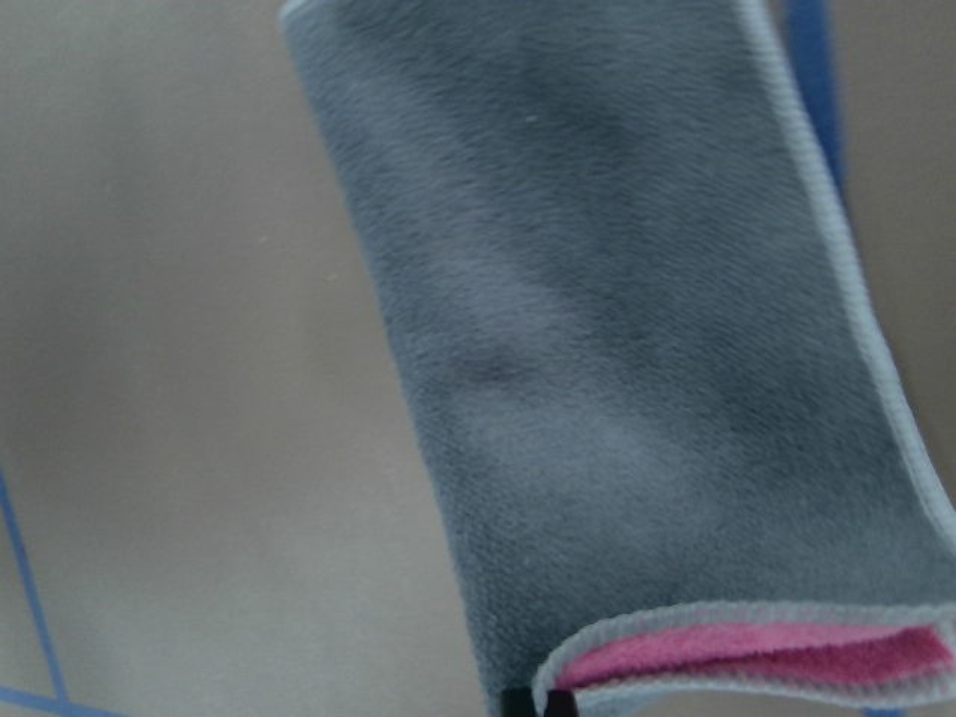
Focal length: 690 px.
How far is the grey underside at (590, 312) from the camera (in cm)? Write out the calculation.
Real size ≈ 12.6 cm
Endpoints: (401, 370), (822, 242)
Size in the image = √((822 - 401)² + (370 - 242)²) = 440 px
Distance = focal length × real size / size in the image = 690 × 12.6 / 440 = 19.8 cm
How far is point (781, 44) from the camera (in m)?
0.169
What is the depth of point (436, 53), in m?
0.207
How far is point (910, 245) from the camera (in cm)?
16.5
